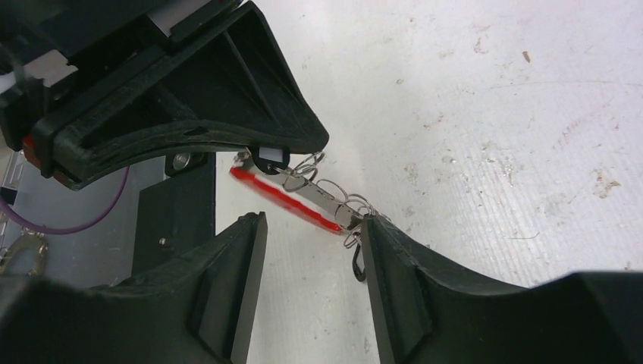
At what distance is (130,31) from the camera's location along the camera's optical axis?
0.11m

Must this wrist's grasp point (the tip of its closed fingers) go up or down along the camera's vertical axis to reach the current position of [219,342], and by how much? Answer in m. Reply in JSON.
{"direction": "down", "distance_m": 0.026}

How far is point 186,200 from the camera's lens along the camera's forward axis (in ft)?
1.34

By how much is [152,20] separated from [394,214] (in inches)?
9.07

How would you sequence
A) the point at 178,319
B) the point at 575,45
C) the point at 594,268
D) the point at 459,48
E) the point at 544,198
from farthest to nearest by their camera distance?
the point at 459,48 → the point at 575,45 → the point at 544,198 → the point at 594,268 → the point at 178,319

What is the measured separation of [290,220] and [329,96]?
0.14m

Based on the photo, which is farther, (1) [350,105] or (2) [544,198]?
(1) [350,105]

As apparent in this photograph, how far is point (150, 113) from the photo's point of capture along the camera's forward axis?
120 millimetres

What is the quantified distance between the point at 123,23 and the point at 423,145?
0.25m

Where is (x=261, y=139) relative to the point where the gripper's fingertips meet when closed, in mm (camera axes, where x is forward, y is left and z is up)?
(4, 24, 38)

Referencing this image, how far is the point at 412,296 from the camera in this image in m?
0.08

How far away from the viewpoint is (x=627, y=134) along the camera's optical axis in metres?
0.23

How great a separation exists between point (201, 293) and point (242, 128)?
0.08m

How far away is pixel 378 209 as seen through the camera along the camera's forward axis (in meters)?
0.29

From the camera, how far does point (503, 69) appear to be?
286 millimetres

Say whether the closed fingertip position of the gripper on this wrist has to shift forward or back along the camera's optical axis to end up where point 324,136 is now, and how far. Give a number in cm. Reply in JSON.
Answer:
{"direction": "forward", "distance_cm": 3.4}

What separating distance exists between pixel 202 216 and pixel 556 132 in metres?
0.36

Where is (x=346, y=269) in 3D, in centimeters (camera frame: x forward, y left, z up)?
(28.8, -2.4, -7.7)

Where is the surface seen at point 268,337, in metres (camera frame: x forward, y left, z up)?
(0.300, 0.047, -0.142)

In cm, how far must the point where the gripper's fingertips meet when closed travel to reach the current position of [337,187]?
17.3

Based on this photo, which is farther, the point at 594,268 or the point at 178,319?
the point at 594,268

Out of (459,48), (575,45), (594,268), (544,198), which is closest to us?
(594,268)

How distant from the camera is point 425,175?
11.22 inches

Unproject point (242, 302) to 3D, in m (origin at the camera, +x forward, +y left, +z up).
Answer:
(0.115, 0.027, -0.043)

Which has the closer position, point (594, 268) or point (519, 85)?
point (594, 268)

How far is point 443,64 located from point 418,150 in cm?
9.1

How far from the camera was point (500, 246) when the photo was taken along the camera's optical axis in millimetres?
241
